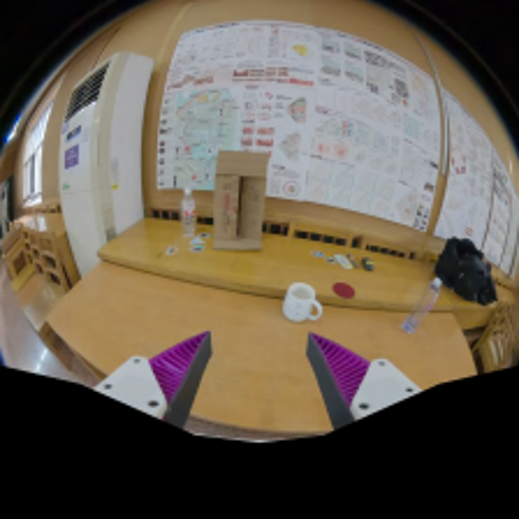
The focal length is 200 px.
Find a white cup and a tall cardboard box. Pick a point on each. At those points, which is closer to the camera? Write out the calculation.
White cup: pixel (300, 302), depth: about 55.5 cm
Tall cardboard box: pixel (239, 181), depth: about 84.0 cm
Depths: 55.5 < 84.0
Answer: white cup
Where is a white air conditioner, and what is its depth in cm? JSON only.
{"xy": [110, 198], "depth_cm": 74.8}
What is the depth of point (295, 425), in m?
0.319
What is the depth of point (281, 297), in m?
0.691
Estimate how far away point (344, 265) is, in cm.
84.9
